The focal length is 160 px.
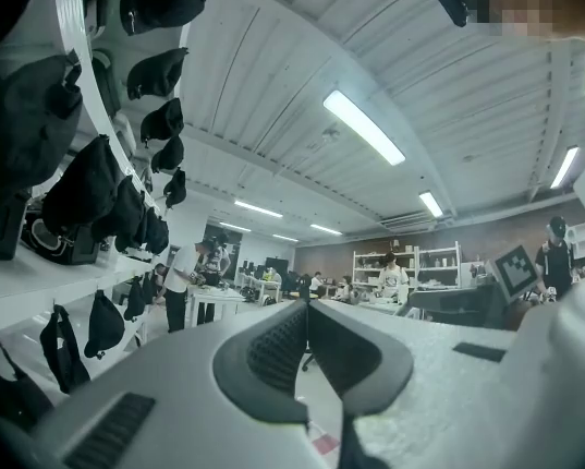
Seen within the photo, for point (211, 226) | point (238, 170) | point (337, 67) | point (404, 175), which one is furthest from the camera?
point (211, 226)

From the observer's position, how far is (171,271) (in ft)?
5.836

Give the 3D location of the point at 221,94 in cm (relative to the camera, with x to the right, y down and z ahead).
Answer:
(-83.1, -155.7, 141.1)

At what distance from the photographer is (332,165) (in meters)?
2.456

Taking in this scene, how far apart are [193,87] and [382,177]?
3.060 m

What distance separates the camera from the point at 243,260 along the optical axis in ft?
14.734

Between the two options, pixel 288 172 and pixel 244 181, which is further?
pixel 244 181

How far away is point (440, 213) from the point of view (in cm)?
258.3

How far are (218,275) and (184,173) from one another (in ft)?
5.681

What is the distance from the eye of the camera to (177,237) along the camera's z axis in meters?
3.778

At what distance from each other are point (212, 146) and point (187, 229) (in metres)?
2.709

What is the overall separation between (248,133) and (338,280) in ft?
13.900

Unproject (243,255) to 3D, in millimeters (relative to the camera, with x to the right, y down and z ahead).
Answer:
(-1356, 597, 4487)

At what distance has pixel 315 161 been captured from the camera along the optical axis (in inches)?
96.71

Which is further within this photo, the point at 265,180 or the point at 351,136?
the point at 265,180

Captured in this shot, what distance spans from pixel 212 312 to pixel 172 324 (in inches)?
31.97

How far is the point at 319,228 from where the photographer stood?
15.460ft

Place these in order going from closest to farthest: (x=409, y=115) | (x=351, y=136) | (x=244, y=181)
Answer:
(x=409, y=115)
(x=351, y=136)
(x=244, y=181)

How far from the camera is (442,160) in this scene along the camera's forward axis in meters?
1.735

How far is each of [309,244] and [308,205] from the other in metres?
1.500

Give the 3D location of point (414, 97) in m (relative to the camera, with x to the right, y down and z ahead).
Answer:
(1.205, -1.341, 1.058)

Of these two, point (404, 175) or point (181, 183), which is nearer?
point (181, 183)

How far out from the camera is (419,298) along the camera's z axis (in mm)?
198
